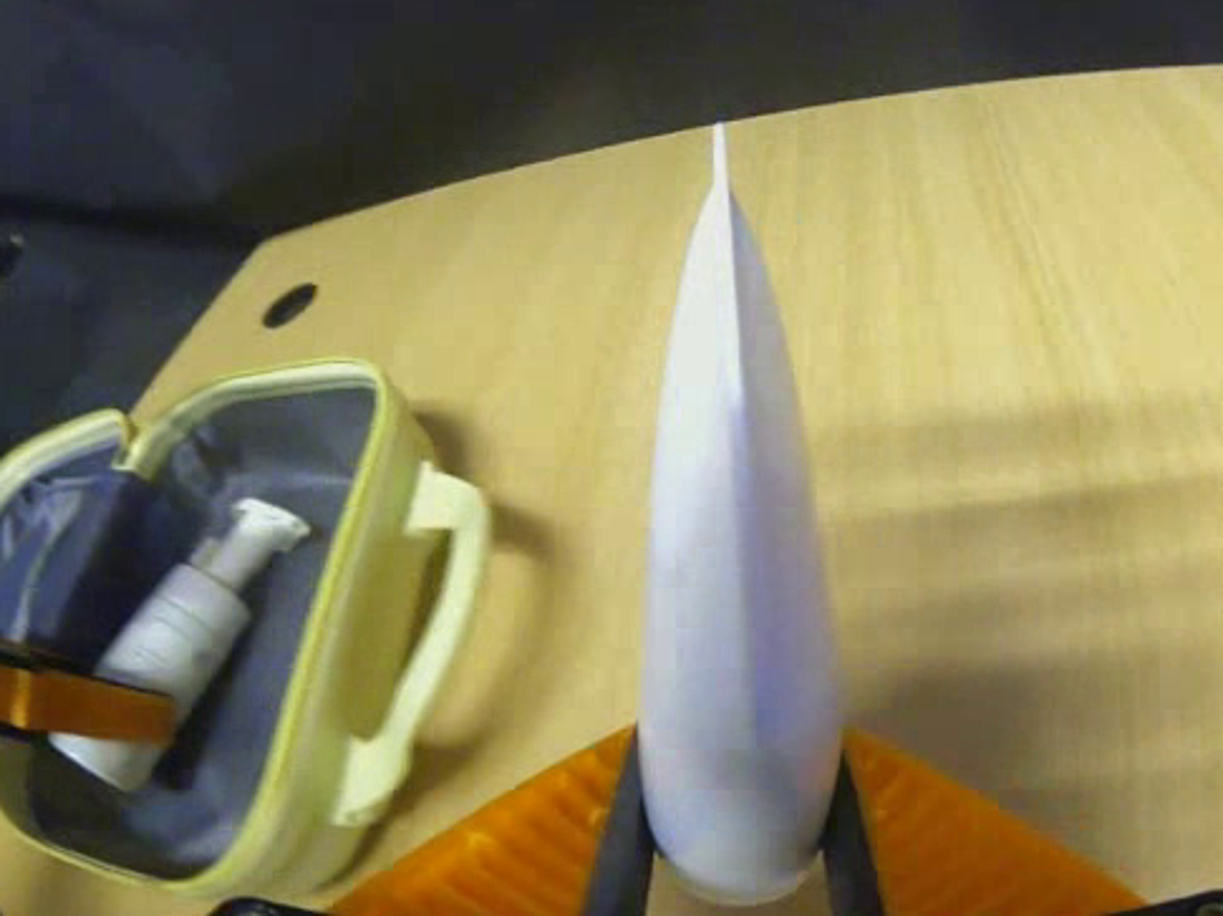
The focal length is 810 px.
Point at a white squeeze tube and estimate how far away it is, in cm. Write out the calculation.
Pixel: (745, 652)
Edge pixels: (652, 513), (813, 522)
Size in the image = √((813 - 652)² + (522 - 513)²) = 161 px
Actual size ≈ 2.3 cm
Depth = focal length · actual size / size in the image = 810 · 2.3 / 161 = 11.6 cm
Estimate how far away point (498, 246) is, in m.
0.528
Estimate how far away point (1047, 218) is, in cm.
39.5
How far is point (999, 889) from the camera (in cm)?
8.4
